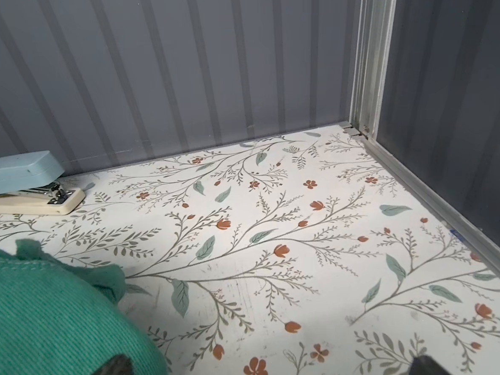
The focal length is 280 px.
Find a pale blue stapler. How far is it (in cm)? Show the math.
Location: (7, 184)
Opposite edges: (15, 213), (16, 155)
Span in the image = √((16 - 15)² + (213 - 155)²) = 58 px
True span ≈ 7.0 cm
Depth = focal length × true span / span in the image = 280 × 7.0 / 58 = 33.8 cm
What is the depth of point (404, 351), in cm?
19.9
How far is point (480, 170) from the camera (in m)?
0.317
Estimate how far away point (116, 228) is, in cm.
31.9
